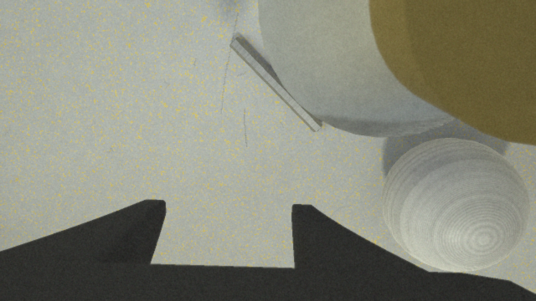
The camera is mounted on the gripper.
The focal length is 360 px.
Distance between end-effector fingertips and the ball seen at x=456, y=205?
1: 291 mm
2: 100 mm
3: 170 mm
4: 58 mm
2
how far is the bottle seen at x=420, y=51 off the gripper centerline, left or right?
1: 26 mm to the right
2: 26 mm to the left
1
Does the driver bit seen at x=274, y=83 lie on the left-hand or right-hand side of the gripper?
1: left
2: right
2
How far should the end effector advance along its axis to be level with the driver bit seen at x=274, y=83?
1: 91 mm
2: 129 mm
1
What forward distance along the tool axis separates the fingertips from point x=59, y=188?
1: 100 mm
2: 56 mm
1
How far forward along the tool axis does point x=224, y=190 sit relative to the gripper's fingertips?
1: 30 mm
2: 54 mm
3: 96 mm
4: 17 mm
3
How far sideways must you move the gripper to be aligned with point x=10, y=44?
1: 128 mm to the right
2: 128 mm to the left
2
